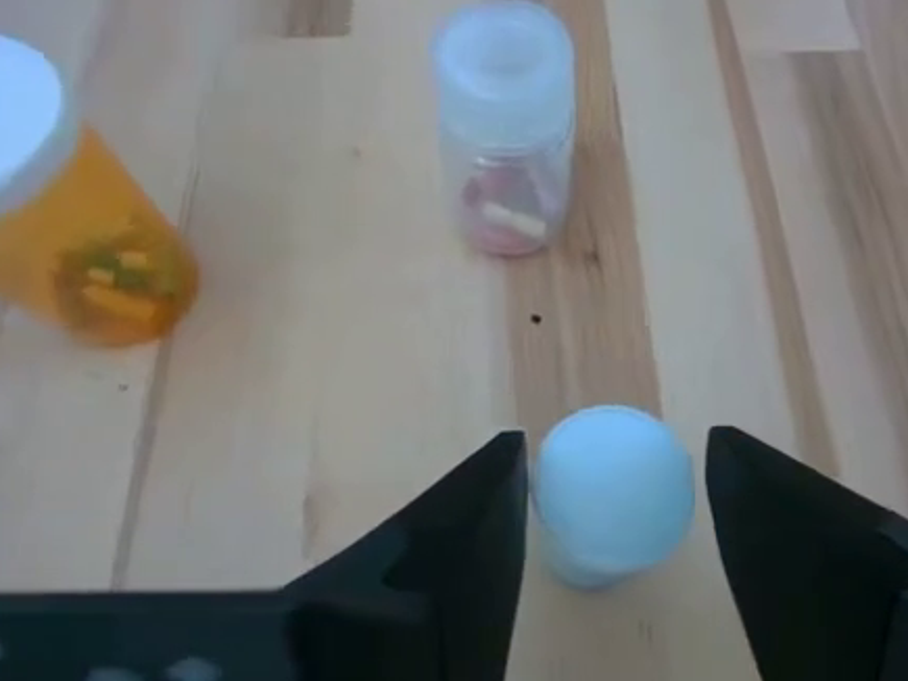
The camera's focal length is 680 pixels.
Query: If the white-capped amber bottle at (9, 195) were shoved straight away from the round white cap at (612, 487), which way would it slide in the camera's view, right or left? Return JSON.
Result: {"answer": "left"}
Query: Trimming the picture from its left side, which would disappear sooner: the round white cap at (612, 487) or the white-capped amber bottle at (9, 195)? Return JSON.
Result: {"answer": "the white-capped amber bottle"}
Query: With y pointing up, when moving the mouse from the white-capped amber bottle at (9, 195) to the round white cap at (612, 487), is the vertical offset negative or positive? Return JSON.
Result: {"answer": "negative"}
